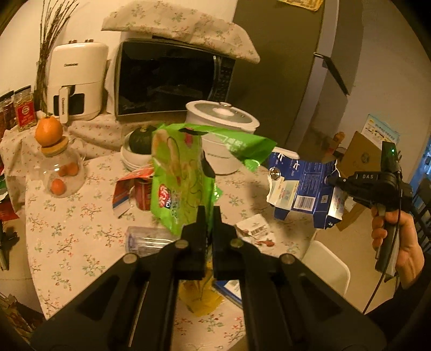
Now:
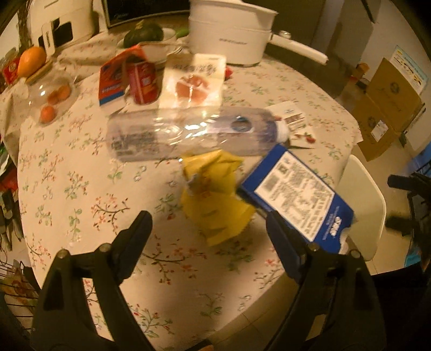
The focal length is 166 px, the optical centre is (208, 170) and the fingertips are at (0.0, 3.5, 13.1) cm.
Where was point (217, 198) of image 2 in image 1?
[200, 291]
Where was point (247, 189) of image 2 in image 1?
[219, 285]
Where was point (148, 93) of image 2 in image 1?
[149, 203]
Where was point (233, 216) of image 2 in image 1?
[210, 300]
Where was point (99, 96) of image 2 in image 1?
[113, 200]
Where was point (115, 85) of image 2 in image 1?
[124, 192]
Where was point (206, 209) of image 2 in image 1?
[193, 297]
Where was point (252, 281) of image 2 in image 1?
[223, 337]
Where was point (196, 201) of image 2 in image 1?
[187, 292]
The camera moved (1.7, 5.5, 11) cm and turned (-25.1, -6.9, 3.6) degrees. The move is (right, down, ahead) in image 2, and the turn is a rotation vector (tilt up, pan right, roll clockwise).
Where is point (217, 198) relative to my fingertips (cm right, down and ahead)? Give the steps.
Same point in image 1: (200, 291)
Lens distortion: too large to triangulate
Estimated depth ~ 15.7 cm
Right of the camera = (x - centre x) * depth / focal length = (217 - 208) * 15.7 / 166 = 0.9 cm
Down from the camera = (y - centre y) * depth / focal length = (198 - 170) * 15.7 / 166 = 2.6 cm
Offset = (right, down, depth) - fingertips = (0.9, 2.6, 15.7) - (0.0, 3.5, 13.1) = (0.9, -0.9, 2.6) cm
Would the fingertips close on that exact spot? no
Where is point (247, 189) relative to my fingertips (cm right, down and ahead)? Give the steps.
Same point in image 1: (219, 285)
Lens distortion: too large to triangulate
Estimated depth ~ 17.2 cm
Right of the camera = (x - centre x) * depth / focal length = (247 - 208) * 17.2 / 166 = 4.0 cm
Down from the camera = (y - centre y) * depth / focal length = (189 - 170) * 17.2 / 166 = 2.0 cm
Offset = (right, down, depth) - fingertips = (4.0, 2.0, 17.2) - (0.0, 3.5, 13.1) = (4.0, -1.5, 4.1) cm
Would the fingertips close on that exact spot? no
